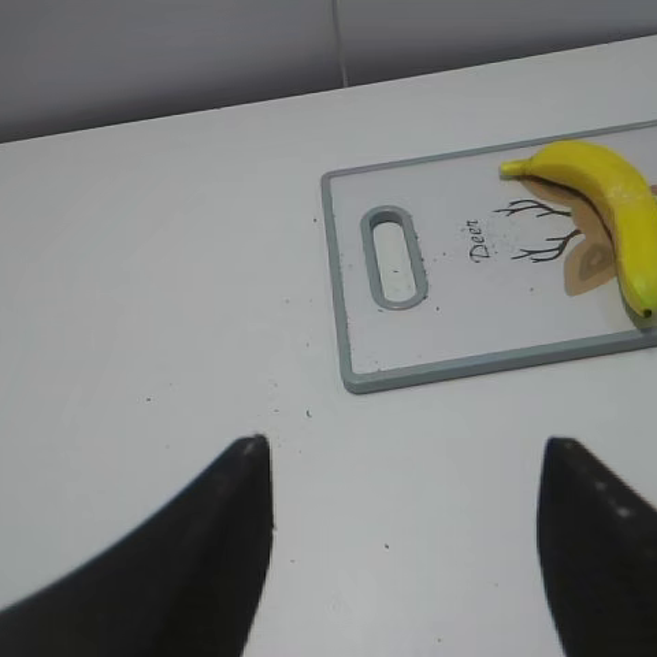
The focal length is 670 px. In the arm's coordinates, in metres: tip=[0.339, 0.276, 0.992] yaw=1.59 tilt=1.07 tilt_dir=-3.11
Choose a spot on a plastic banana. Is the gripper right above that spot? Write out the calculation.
Plastic banana: at (619, 219)
Going straight down, the gripper lands: below the image
Gap right in the image ~ 0.144 m
Gap up in the image ~ 0.285 m
Image right, in the arm's axes = (cos(yaw), sin(yaw)) = (cos(1.59), sin(1.59)) = (-0.019, 1.000)
Image up, in the arm's axes = (-sin(yaw), cos(yaw)) = (-1.000, -0.019)
Move = gap right * image right + gap up * image up = 0.144 * (-0.019, 1.000) + 0.285 * (-1.000, -0.019) = (-0.288, 0.139) m
Goal = tip + move = (0.339, 0.276) + (-0.288, 0.139) = (0.051, 0.415) m
Length of the move = sqrt((-0.288)**2 + 0.139**2) = 0.320 m
Lined up (within 0.02 m)? 0.320 >= 0.02, so no
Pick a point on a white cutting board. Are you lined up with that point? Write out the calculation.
White cutting board: at (362, 329)
Going straight down, the gripper lands: below the image
Gap right in the image ~ -0.028 m
Gap up in the image ~ 0.224 m
Image right, in the arm's axes = (cos(yaw), sin(yaw)) = (cos(1.59), sin(1.59)) = (-0.019, 1.000)
Image up, in the arm's axes = (-sin(yaw), cos(yaw)) = (-1.000, -0.019)
Move = gap right * image right + gap up * image up = -0.028 * (-0.019, 1.000) + 0.224 * (-1.000, -0.019) = (-0.223, -0.032) m
Goal = tip + move = (0.339, 0.276) + (-0.223, -0.032) = (0.116, 0.244) m
Length of the move = sqrt((-0.223)**2 + (-0.032)**2) = 0.225 m
Lined up (within 0.02 m)? 0.225 >= 0.02, so no
